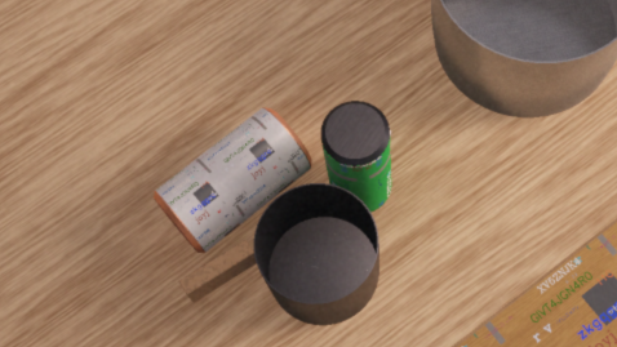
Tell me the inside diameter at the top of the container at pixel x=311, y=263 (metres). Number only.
0.095

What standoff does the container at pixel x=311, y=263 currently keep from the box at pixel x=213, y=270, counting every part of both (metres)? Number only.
0.008

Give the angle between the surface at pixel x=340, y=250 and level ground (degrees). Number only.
0

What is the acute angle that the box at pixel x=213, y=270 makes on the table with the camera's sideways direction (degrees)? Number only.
32

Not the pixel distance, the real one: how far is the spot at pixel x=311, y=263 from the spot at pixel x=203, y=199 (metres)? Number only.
0.111

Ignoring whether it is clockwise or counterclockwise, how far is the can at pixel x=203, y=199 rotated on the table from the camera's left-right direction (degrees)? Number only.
39

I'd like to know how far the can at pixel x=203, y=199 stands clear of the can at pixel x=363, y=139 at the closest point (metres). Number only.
0.015

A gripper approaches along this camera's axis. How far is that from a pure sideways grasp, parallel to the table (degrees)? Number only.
71

